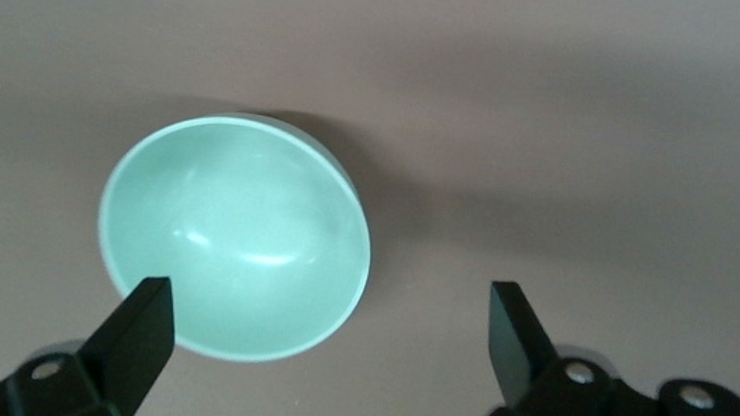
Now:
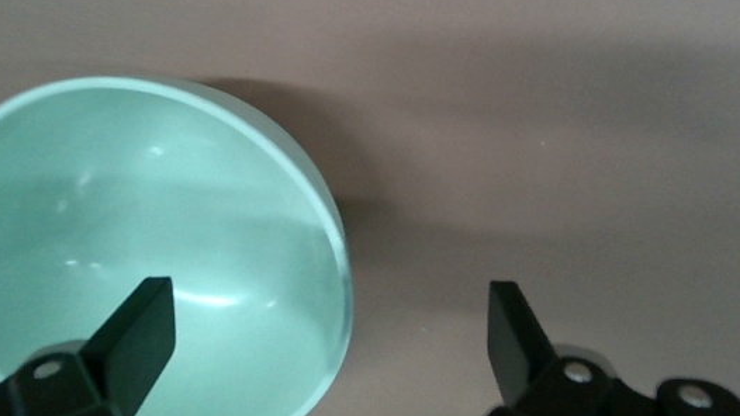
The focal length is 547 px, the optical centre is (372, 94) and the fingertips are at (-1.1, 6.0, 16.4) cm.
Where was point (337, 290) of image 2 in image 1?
[359, 250]
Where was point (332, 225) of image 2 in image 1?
[357, 205]
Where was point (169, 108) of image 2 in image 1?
[249, 131]
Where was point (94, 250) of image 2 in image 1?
[191, 225]
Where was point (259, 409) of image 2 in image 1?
[297, 332]
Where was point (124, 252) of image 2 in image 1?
[208, 226]
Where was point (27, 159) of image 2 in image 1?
[155, 170]
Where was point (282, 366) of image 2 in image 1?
[316, 302]
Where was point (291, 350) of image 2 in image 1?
[322, 292]
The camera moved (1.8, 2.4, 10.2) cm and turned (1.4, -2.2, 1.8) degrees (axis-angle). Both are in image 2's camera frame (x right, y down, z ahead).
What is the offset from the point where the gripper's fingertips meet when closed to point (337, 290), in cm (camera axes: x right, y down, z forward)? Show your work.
In image 1: (359, 250)
Lens distortion: small
With the camera's turn undone = (359, 250) rotated by (-1.4, 2.2, -1.8) degrees = (385, 265)
Disparity in x = 385 - 337 = 48 px
Pixels from centre = 385 - 372 = 13 px
Depth = (focal length * move right - pixels from centre * move ahead) / disparity = (547 * 1.8 - 13 * 10.2) / 48 = (984.6 - 132.6) / 48 = 852 / 48 = 17.8 cm
Right of the camera = (x - centre x) * depth / focal length = (337 - 372) * 17.8 / 547 = -1.1 cm
Down from the camera = (y - centre y) * depth / focal length = (290 - 94) * 17.8 / 547 = 6.4 cm
Offset = (right, down, depth) - fingertips = (-1.1, 6.4, 17.8) - (-1.1, 6.0, 16.4) = (0.0, 0.4, 1.4) cm
Between the fingers? maybe
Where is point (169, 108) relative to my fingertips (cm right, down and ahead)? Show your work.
In image 1: (249, 131)
Lens distortion: small
With the camera's turn undone = (249, 131) rotated by (-1.4, 2.2, -1.8) degrees = (272, 148)
Disparity in x = 272 - 169 = 103 px
Pixels from centre = 272 - 372 = -100 px
Depth = (focal length * move right - pixels from centre * move ahead) / disparity = (547 * 1.8 - (-100) * 10.2) / 103 = (984.6 - (-1020)) / 103 = 2004.6 / 103 = 19.5 cm
Right of the camera = (x - centre x) * depth / focal length = (169 - 372) * 19.5 / 547 = -7.2 cm
Down from the camera = (y - centre y) * depth / focal length = (108 - 94) * 19.5 / 547 = 0.5 cm
Offset = (right, down, depth) - fingertips = (-7.2, 0.5, 19.5) - (-1.1, 6.0, 16.4) = (-6.1, -5.5, 3.1) cm
Between the fingers? no
